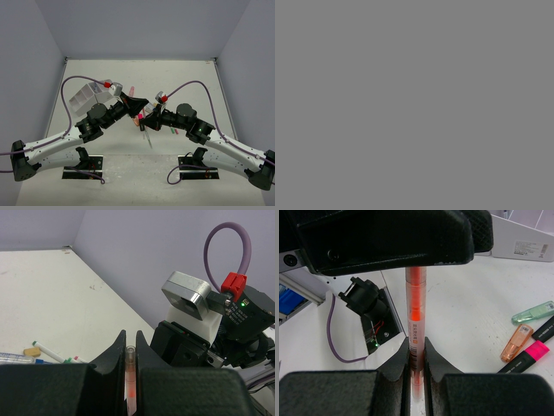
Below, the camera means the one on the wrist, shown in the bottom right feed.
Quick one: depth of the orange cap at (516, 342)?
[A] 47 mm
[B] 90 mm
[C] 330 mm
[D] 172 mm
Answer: [C] 330 mm
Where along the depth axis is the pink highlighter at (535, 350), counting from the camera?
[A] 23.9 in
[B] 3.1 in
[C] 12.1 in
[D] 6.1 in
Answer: [C] 12.1 in
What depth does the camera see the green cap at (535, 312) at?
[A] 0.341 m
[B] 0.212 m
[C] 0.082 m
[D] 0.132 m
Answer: [A] 0.341 m
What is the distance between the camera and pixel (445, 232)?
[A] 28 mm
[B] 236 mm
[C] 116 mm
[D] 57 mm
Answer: [D] 57 mm
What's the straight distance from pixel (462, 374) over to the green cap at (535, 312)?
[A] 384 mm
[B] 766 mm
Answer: [A] 384 mm
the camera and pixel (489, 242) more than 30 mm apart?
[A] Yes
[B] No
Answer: [A] Yes
